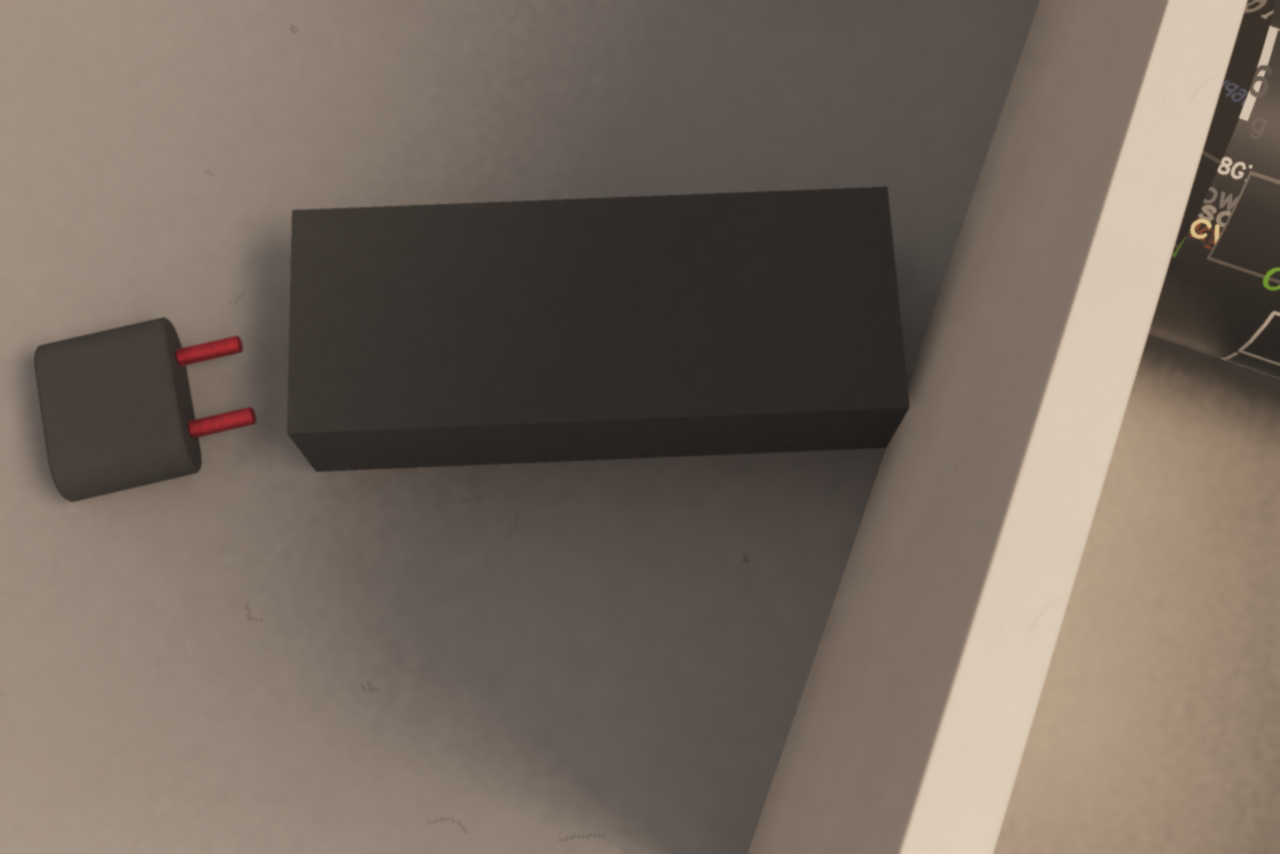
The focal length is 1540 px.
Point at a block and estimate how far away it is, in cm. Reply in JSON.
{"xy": [594, 329], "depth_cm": 35.5}
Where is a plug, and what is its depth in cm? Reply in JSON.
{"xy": [125, 408], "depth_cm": 36.5}
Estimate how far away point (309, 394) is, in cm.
35.0
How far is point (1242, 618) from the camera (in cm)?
36.6
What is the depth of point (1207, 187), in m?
0.314
